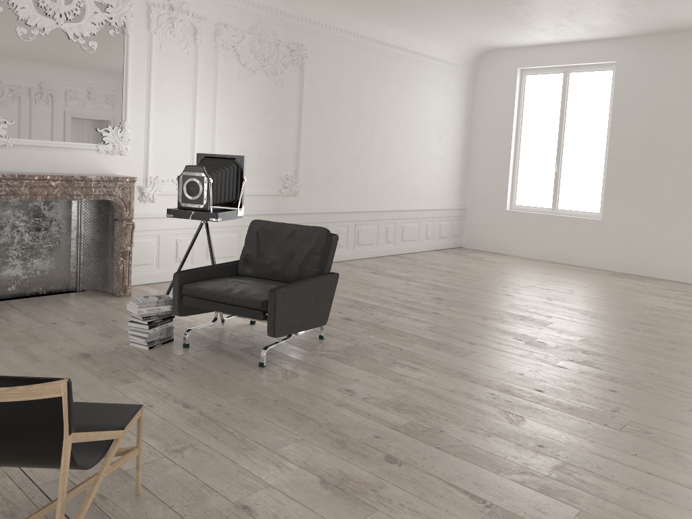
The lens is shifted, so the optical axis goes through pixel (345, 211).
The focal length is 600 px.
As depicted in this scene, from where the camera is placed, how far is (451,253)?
10907 millimetres

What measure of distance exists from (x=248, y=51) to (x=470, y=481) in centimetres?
602

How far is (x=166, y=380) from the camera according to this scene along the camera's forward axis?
3.97 m

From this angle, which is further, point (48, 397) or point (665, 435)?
point (665, 435)

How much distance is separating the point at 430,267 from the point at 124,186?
486cm

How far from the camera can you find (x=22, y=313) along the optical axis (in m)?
5.33

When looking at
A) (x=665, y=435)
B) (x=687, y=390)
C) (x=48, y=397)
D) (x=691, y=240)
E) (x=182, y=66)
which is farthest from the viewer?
(x=691, y=240)

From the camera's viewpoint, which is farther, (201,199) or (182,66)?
(182,66)

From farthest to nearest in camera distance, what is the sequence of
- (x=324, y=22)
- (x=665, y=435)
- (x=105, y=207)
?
(x=324, y=22)
(x=105, y=207)
(x=665, y=435)

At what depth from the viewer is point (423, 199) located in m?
10.7

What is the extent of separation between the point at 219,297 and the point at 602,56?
326 inches

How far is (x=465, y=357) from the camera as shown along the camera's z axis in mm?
4824

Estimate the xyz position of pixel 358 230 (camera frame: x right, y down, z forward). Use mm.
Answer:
(198, 292, 9477)

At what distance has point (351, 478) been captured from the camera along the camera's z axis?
9.39 feet

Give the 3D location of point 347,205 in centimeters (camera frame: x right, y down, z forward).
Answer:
(3, -9, 924)

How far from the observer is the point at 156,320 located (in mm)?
4618

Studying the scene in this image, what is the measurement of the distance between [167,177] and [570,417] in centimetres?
498

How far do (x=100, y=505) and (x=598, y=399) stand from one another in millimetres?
3168

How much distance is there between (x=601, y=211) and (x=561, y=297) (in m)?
3.33

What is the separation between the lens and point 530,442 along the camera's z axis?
3.37 m

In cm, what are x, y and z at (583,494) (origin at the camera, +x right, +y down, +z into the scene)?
(113, 135, 284)

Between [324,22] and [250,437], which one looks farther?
[324,22]

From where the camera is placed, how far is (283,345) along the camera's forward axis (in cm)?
486
